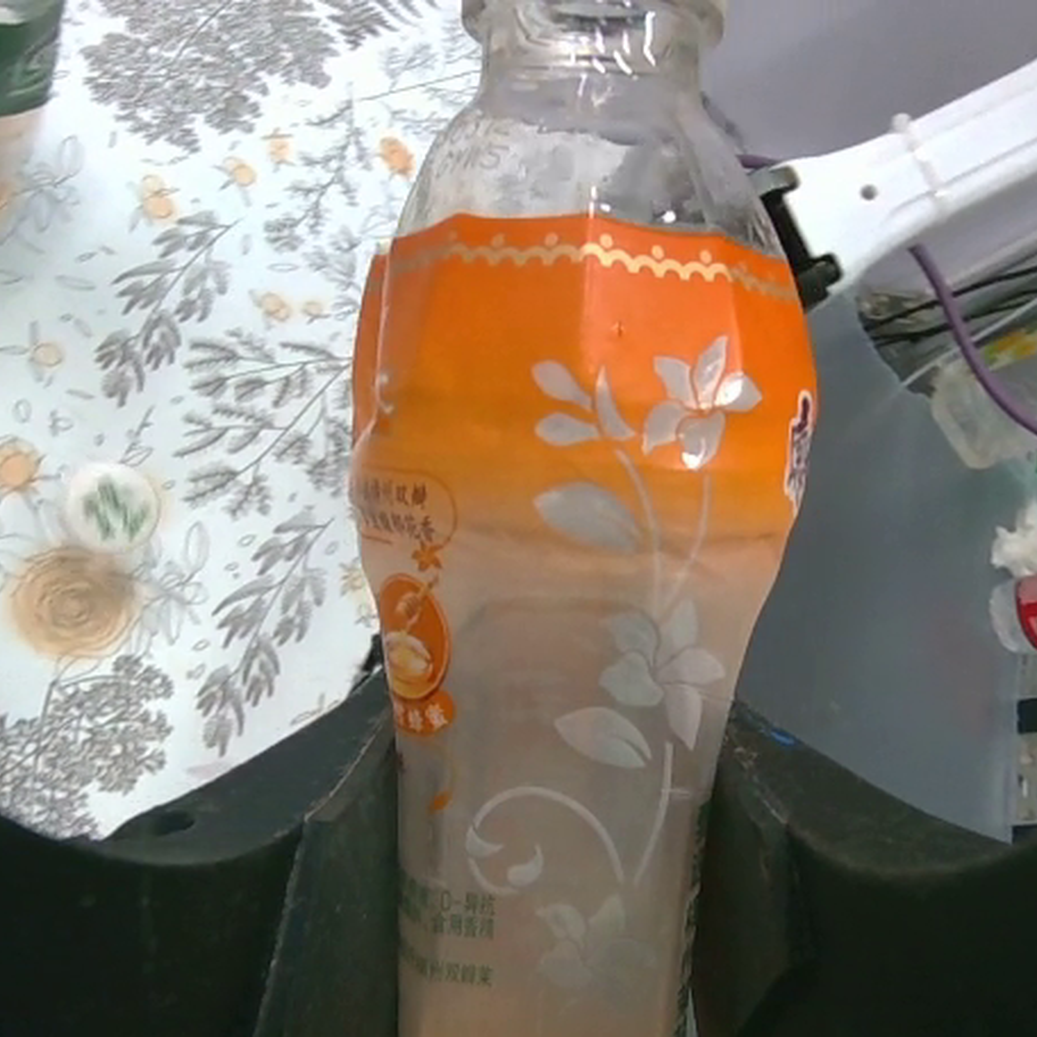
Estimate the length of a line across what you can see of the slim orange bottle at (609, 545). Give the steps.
Physical size: about 4.3 cm
Edges: (362, 545), (783, 545)
Size in pixels = 783 - 362 = 421 px
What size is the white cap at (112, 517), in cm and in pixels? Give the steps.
Physical size: about 3.4 cm
Edges: (112, 465), (112, 551)
Size in pixels = 551 - 465 = 86 px
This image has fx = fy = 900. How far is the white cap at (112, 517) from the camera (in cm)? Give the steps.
Distance = focal length * physical size / size in pixels = 900 * 3.4 / 86 = 35.6 cm
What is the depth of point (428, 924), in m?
0.10
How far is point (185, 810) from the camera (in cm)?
7.7
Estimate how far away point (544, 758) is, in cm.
9.0
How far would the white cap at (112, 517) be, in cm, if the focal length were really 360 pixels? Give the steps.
Distance = focal length * physical size / size in pixels = 360 * 3.4 / 86 = 14.2 cm
